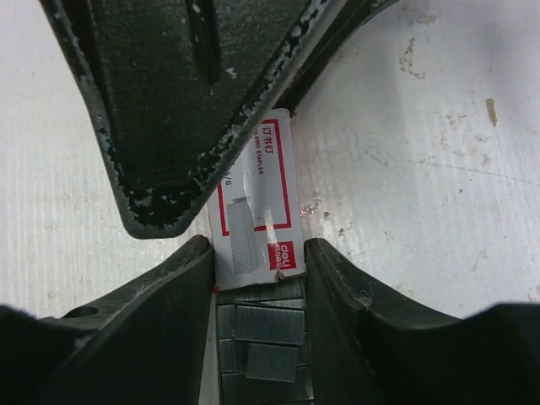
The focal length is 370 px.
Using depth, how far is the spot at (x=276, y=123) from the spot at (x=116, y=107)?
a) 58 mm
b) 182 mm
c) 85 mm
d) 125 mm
c) 85 mm

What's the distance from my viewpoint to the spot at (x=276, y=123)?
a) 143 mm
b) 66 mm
a) 143 mm

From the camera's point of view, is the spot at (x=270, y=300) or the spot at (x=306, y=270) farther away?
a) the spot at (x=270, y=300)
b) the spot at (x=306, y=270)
a) the spot at (x=270, y=300)

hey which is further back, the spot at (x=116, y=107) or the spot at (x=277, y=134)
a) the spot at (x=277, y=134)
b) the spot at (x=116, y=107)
a) the spot at (x=277, y=134)

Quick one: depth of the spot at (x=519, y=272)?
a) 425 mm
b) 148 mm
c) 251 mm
b) 148 mm

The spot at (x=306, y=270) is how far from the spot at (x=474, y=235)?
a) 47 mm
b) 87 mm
b) 87 mm

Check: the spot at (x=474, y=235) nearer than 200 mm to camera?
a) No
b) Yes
b) Yes

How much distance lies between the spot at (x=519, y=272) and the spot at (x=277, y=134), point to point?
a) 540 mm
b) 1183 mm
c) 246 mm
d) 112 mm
d) 112 mm

